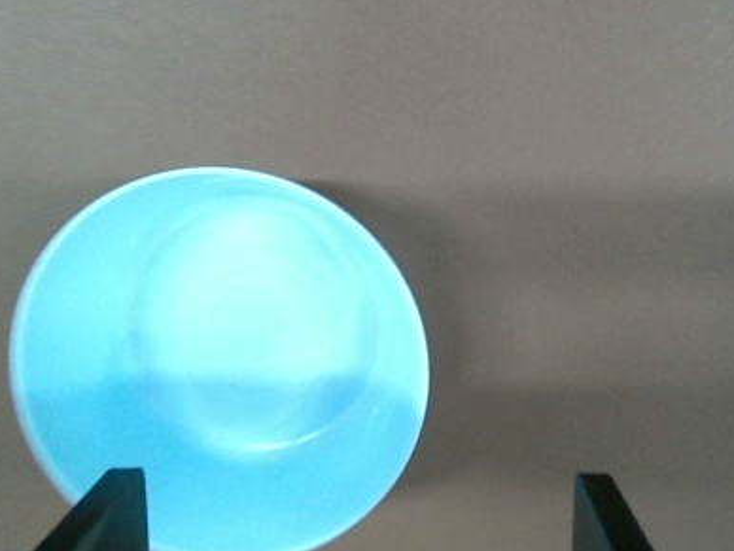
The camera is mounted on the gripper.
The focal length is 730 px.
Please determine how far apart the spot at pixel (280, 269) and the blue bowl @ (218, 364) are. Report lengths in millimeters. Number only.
41
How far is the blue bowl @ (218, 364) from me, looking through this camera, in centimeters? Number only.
26.0
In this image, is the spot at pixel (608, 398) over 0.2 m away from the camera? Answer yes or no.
Yes
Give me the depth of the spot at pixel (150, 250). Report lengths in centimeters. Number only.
24.6
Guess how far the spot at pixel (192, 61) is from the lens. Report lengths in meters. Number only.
0.240
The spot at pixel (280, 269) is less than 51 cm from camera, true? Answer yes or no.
Yes
